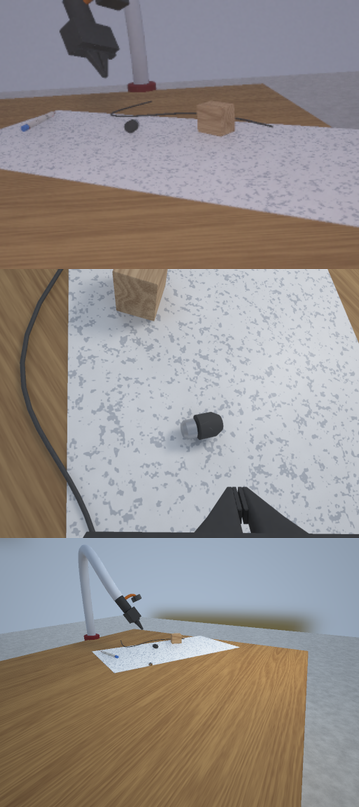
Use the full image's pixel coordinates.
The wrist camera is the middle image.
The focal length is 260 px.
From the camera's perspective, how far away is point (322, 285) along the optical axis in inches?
13.61

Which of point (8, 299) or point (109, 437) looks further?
point (8, 299)

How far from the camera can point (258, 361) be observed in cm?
28.5

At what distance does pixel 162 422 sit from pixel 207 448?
48 millimetres

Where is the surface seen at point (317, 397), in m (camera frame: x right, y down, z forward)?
(0.153, -0.007, 0.280)

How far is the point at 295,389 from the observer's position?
279 mm

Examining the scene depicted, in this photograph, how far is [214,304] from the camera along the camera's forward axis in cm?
30.4

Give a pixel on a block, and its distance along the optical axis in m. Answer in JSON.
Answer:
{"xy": [139, 291], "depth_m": 0.246}

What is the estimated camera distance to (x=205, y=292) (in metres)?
0.309

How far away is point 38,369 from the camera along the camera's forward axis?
0.804ft

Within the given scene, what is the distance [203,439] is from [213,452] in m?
0.015

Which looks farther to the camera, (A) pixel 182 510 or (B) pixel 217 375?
(B) pixel 217 375

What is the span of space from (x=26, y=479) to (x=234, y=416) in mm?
188

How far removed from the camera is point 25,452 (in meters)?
0.218

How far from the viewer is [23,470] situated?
0.700ft

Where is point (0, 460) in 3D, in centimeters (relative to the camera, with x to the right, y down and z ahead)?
(-14.2, 4.6, 21.4)

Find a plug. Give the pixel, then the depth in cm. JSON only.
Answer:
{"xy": [202, 426], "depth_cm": 22.4}

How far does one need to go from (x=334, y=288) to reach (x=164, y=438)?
0.314 meters
